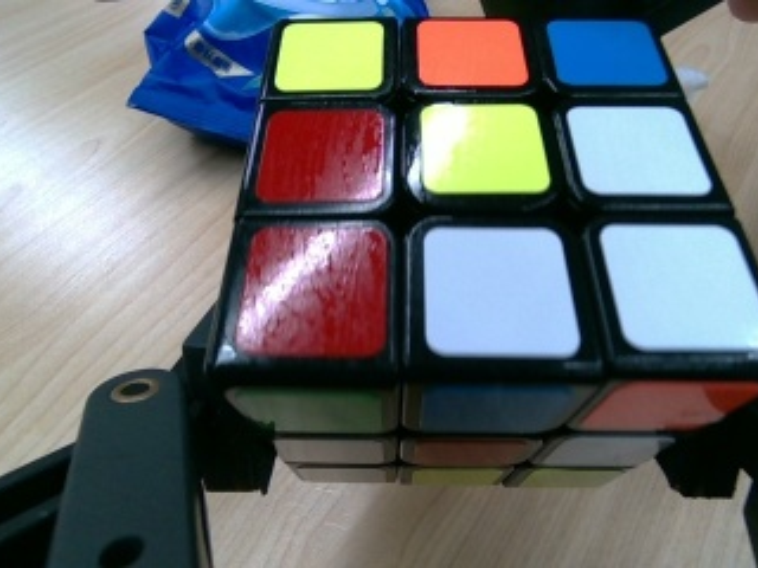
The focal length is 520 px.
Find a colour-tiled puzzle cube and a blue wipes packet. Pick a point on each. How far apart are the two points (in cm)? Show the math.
Colour-tiled puzzle cube: pixel (493, 318), depth ≈ 5.5 cm
Blue wipes packet: pixel (204, 36), depth ≈ 23.9 cm
Gap across the image ≈ 15.5 cm
Depth gap = 23.9 - 5.5 = 18.4 cm
Total distance = √(gap across the image² + depth gap²) = √(15.5² + 18.4²) = 24.1 cm
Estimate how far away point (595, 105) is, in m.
0.068
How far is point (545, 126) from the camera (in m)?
0.067
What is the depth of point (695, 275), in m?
0.058
